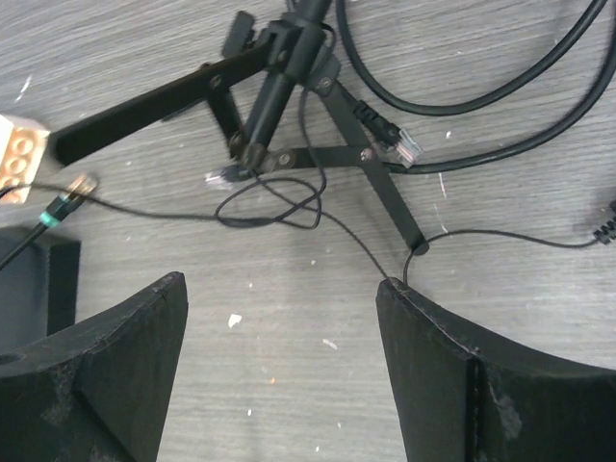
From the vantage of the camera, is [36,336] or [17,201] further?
[17,201]

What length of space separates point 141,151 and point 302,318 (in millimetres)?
156

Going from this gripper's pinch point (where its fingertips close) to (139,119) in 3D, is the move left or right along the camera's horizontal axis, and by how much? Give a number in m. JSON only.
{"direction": "left", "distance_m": 0.045}

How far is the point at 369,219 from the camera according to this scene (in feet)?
0.782

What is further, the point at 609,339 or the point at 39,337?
the point at 39,337

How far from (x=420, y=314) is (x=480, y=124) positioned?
0.148 metres

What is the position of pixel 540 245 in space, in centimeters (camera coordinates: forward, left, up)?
(21.4, -11.7, -0.8)

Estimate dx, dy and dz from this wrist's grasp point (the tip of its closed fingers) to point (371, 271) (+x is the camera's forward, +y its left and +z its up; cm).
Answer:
(9.2, -4.6, -0.4)

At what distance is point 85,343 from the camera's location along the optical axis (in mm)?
82

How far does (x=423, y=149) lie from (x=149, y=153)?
17.7 centimetres

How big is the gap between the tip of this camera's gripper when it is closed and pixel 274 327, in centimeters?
12.0

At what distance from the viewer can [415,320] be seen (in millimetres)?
107

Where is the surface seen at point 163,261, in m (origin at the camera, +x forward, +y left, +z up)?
(0.282, 0.100, -0.021)

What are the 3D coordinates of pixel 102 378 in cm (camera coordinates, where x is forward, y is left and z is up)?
(8.0, 4.1, -2.9)

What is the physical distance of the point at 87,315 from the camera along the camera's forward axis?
0.307 metres

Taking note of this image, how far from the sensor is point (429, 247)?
230mm

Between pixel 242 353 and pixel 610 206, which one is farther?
pixel 242 353

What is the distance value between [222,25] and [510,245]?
209 millimetres

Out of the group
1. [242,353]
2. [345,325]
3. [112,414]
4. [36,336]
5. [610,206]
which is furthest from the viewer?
[36,336]

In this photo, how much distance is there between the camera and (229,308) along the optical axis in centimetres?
27.0

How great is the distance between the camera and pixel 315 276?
251 millimetres

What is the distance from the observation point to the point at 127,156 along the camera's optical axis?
284 mm

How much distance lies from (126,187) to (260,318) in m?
0.131

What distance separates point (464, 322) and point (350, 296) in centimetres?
14.7

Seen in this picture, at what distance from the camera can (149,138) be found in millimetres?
277

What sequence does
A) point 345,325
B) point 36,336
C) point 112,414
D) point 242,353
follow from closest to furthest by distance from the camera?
point 112,414 < point 345,325 < point 242,353 < point 36,336

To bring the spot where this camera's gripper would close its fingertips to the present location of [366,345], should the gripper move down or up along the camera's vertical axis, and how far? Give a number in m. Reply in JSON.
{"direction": "down", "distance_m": 0.047}
